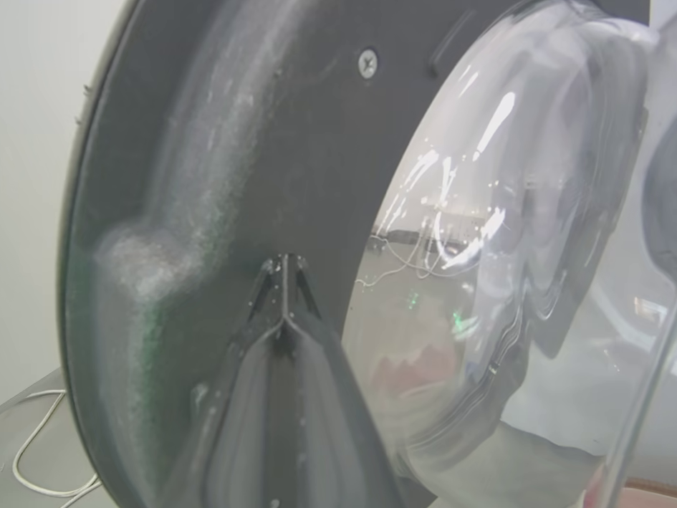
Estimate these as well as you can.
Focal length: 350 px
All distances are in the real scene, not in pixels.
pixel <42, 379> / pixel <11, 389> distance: 2.8 in
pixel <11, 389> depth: 27.1 in
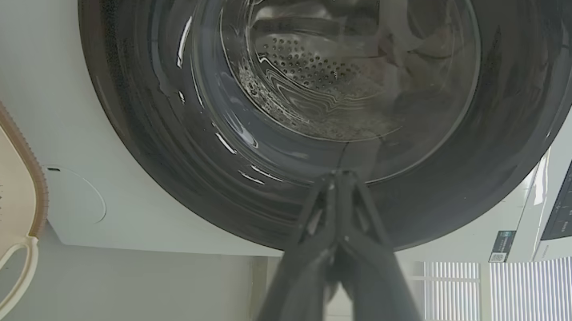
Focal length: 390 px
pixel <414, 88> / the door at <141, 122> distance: 12.4 in
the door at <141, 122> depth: 18.4 in
